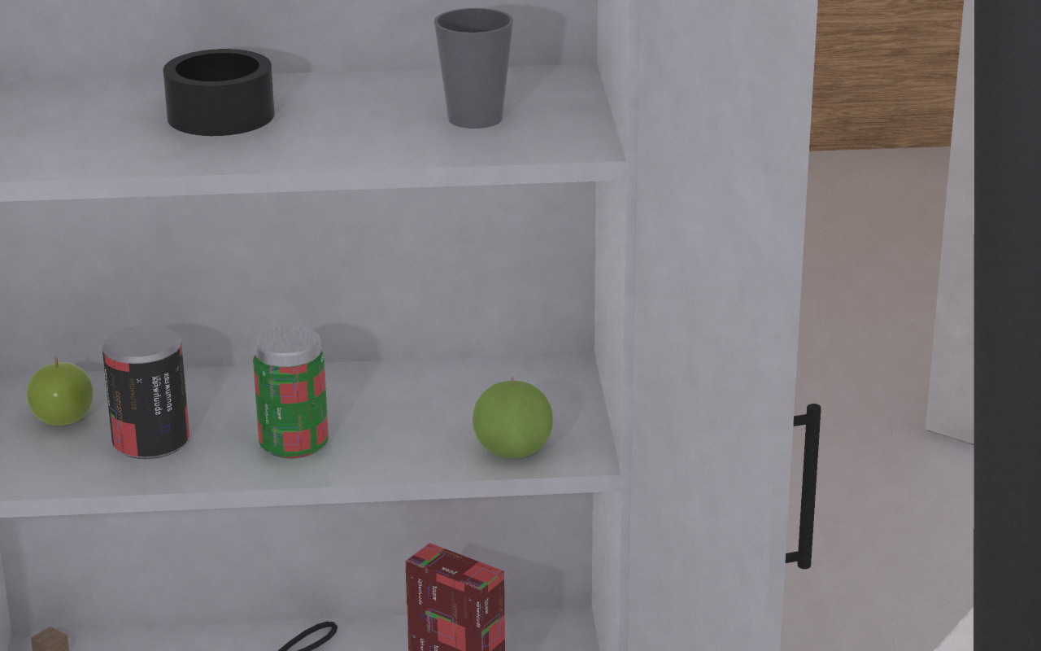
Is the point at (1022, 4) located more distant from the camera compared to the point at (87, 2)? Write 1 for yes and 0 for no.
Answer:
0
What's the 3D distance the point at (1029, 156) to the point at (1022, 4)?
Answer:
The distance from the point at (1029, 156) to the point at (1022, 4) is 2.7 cm.
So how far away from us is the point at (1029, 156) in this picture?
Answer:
The estimated depth of the point at (1029, 156) from the camera is 37.0 cm.
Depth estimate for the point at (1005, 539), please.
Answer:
Seen from the camera, the point at (1005, 539) lies at a depth of 40.5 cm.
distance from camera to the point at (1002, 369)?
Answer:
The depth of the point at (1002, 369) is 39.1 cm.
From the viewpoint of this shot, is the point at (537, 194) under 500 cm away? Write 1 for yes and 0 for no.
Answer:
1
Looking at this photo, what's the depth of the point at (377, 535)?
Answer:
The point at (377, 535) is at a depth of 231.4 cm.
